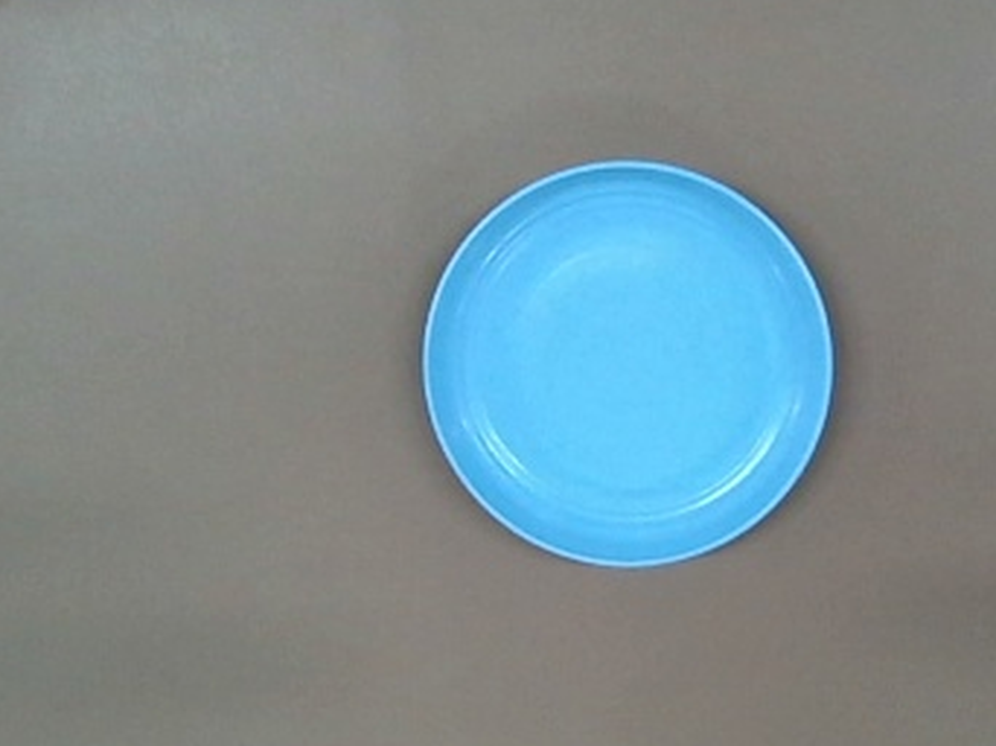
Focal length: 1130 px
| the blue plate at column 624, row 348 span across | 203 millimetres |
| the blue plate at column 624, row 348 camera range | 569 millimetres |
